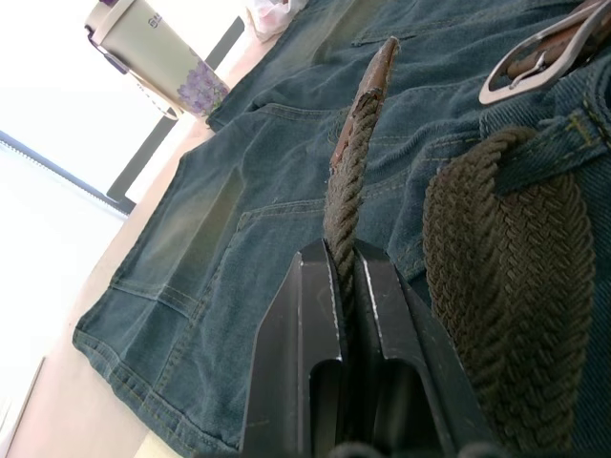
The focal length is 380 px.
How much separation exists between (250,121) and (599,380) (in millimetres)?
320

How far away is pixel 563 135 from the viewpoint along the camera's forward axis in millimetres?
112

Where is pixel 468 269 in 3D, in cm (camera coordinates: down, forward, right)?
(1.3, 11.3, 4.9)

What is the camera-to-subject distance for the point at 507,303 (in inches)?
4.02

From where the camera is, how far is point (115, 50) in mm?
439

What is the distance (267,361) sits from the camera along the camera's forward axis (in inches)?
2.41

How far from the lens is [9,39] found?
62.6 centimetres

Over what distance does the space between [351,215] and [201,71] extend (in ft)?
1.536

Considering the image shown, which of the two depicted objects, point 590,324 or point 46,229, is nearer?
point 590,324

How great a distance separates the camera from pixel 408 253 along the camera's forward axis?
0.158 metres

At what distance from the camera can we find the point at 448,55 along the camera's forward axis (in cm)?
22.0

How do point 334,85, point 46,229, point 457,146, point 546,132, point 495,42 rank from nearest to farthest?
1. point 546,132
2. point 457,146
3. point 495,42
4. point 334,85
5. point 46,229

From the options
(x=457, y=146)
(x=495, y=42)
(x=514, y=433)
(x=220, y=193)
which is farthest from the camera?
(x=220, y=193)

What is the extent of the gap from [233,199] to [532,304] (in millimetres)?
256

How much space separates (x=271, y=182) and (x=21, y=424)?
0.375 metres

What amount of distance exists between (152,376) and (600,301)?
25.4cm

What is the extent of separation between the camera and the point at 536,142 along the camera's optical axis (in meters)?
0.116

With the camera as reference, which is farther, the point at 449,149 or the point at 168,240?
the point at 168,240

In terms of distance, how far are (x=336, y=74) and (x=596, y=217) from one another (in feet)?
0.762

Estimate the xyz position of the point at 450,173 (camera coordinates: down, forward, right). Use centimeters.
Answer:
(-1.9, 12.9, 5.0)

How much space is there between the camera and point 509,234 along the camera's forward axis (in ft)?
0.368

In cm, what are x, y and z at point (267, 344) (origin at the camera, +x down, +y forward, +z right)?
(2.0, 6.4, -0.7)

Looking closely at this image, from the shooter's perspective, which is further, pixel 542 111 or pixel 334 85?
pixel 334 85
